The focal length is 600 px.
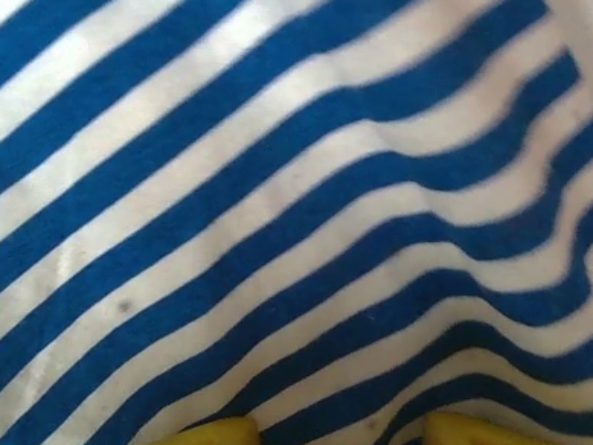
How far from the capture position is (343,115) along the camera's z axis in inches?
3.09

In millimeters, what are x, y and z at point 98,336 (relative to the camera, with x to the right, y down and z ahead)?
(-27, 16, 84)

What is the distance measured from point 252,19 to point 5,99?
3.3 centimetres

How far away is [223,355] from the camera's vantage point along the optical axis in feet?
0.287

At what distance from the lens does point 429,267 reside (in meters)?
0.085

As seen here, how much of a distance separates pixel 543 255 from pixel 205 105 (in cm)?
4.8

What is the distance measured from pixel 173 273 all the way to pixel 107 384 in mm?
18

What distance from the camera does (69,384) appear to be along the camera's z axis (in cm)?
8.3

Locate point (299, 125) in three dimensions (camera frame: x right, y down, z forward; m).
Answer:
(0.000, -0.013, 0.080)

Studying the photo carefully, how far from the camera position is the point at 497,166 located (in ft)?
0.246

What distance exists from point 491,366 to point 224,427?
0.039m

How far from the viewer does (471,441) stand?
7.8cm

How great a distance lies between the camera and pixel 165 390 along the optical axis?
8.7 cm

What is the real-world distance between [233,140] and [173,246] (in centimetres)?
1.7

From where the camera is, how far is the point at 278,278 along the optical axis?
0.284ft

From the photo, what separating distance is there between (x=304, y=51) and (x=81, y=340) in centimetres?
4.9

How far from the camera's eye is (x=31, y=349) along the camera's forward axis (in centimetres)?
8.2

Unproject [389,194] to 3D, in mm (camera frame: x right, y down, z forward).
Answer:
(13, -4, 82)
